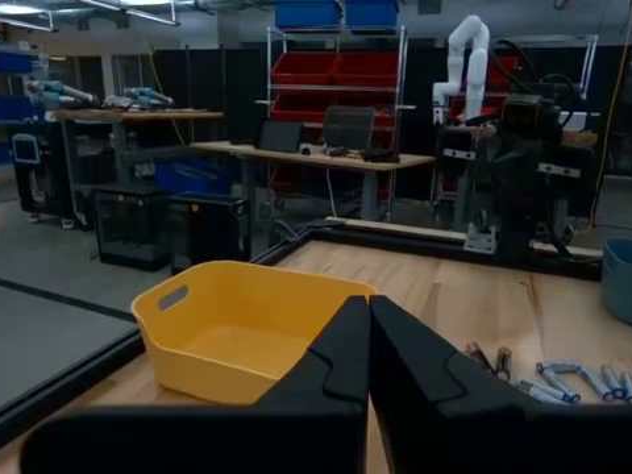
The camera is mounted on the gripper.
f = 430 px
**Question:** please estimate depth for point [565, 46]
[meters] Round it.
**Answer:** Around 3.66 meters.

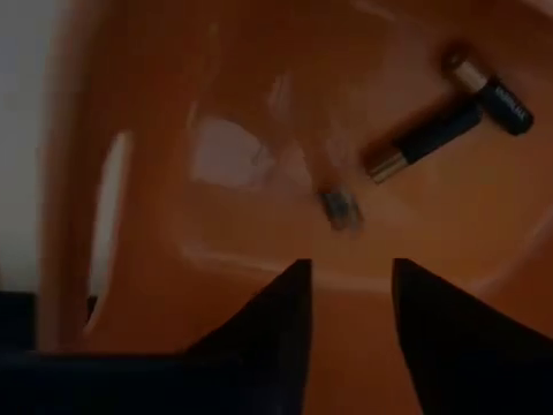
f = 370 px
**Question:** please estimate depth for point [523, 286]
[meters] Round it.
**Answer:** Around 0.17 meters.

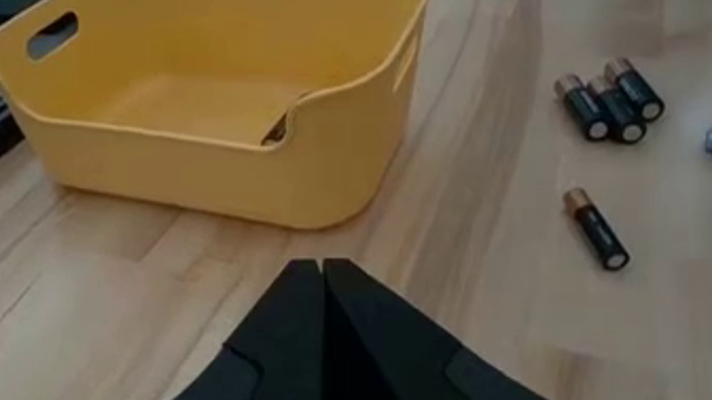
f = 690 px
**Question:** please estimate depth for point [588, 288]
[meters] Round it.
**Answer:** Around 0.28 meters.

